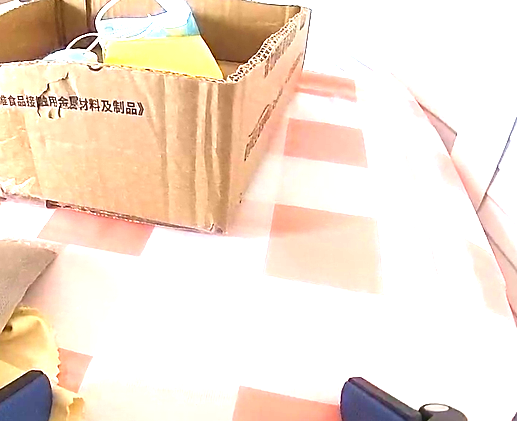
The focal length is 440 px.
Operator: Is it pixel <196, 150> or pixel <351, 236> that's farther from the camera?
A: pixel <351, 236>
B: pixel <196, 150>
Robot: A
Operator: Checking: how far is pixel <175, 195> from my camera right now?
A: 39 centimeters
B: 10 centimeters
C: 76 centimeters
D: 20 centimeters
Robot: D
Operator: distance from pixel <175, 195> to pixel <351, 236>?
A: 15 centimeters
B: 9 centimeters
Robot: B
